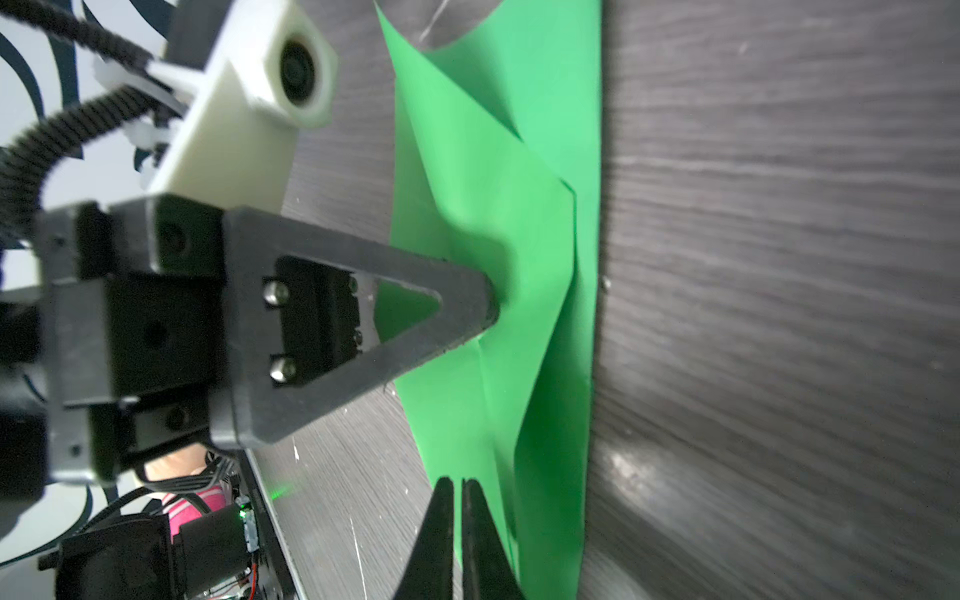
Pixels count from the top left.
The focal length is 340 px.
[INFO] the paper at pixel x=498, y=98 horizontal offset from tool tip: 13 mm to the right
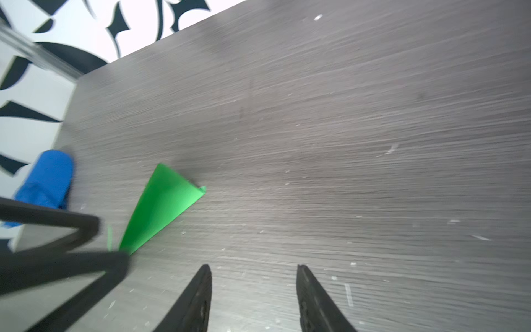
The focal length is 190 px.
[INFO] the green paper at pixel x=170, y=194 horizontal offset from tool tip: 120 mm to the left
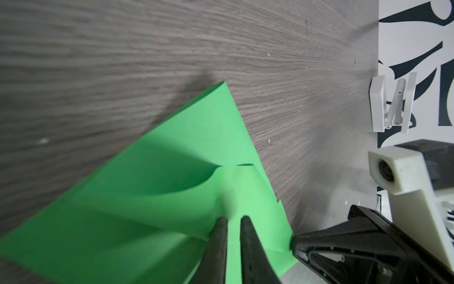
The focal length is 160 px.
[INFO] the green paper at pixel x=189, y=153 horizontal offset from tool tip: 20 mm to the left
